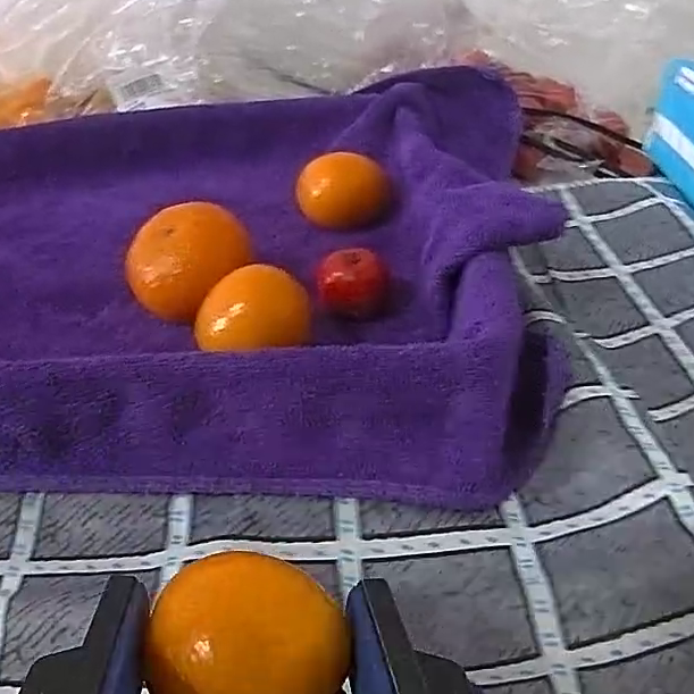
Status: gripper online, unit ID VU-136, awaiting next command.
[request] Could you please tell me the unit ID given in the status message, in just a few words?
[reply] VU-136
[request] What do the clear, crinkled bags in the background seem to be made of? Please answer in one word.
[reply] Plastic
[request] Could you tell me the width of the small red fruit at <351, 281>?
[reply] 0.9 in
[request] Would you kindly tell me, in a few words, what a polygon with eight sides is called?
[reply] An octagon
[request] What is the depth value of the purple towel at <65, 420>?
[reply] 6.8 in
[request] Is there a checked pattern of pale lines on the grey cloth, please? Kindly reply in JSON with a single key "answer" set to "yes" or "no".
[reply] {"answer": "yes"}
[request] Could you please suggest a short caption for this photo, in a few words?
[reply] Gripper holding an orange fruit
